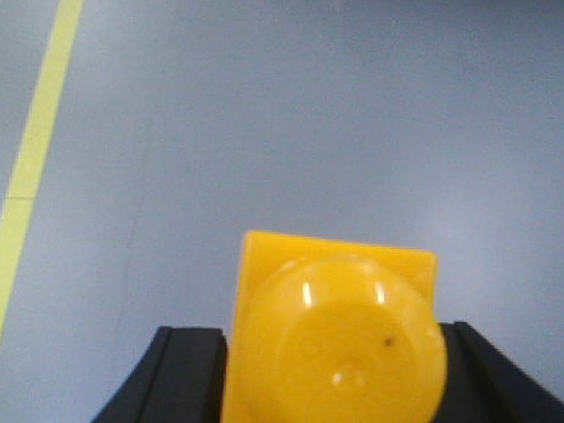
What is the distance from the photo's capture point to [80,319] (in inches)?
44.28

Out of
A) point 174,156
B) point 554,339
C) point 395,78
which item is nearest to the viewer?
point 554,339

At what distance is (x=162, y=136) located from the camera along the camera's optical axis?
1.35 meters

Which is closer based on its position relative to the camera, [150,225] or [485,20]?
[150,225]

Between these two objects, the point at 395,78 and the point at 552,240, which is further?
the point at 395,78

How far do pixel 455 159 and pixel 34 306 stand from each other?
931 mm

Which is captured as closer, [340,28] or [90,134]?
[90,134]

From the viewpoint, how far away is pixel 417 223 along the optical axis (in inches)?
50.40

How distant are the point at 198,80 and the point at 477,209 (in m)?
0.71

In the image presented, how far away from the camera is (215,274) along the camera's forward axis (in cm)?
118.8

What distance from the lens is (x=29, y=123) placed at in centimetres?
134.2

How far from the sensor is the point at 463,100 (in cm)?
147.1

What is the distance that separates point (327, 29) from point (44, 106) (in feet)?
2.33

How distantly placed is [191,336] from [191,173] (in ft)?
3.97

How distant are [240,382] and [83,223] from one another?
1.20 metres

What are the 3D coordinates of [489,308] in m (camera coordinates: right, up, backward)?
(0.415, -0.194, -1.193)

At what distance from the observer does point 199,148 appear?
133.9 cm

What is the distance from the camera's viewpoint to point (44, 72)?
141.6cm

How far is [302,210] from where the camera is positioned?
1275 millimetres

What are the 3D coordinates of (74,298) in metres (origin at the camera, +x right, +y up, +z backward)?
(-0.382, -0.161, -1.143)

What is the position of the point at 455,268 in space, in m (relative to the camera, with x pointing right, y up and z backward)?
(0.358, -0.117, -1.233)

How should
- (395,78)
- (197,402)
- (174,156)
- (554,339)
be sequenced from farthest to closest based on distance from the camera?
(395,78)
(174,156)
(554,339)
(197,402)

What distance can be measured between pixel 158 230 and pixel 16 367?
1.141 feet
